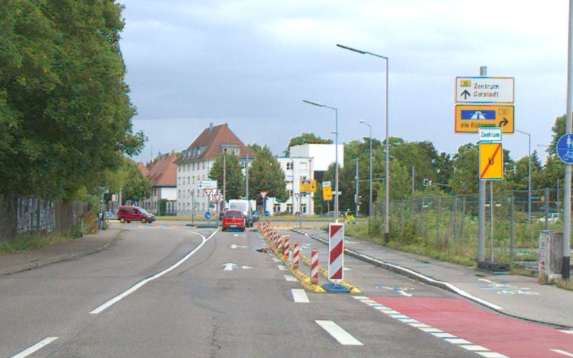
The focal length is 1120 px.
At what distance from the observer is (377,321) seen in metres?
15.3

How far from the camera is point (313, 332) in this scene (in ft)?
44.7

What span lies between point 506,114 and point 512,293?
34.3 feet

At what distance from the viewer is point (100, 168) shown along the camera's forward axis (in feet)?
165

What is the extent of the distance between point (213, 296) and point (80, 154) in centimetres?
2304

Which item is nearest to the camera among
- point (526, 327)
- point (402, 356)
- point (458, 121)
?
point (402, 356)

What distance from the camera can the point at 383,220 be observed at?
190 feet

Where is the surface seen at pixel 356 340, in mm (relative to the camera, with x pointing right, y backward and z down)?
(801, -12804, 1757)

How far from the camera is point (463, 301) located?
19.4 metres

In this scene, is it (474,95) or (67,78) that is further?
(67,78)

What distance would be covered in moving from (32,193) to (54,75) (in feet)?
44.9

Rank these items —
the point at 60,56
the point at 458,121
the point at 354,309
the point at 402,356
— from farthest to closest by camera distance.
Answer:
1. the point at 60,56
2. the point at 458,121
3. the point at 354,309
4. the point at 402,356

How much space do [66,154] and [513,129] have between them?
16.3m

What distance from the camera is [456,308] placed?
1793 cm

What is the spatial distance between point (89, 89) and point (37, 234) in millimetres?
7280

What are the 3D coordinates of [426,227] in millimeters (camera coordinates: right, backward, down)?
(5285, -42855, 1767)

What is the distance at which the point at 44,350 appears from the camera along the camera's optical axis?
11.4m

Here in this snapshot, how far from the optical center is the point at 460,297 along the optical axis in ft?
66.7

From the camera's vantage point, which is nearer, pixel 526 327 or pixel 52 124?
pixel 526 327

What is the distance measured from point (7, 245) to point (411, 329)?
24566 millimetres

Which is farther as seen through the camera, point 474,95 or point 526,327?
point 474,95

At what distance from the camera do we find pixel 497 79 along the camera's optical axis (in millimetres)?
30421

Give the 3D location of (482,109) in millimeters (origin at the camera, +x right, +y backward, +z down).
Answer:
(5119, -29740, -1718)
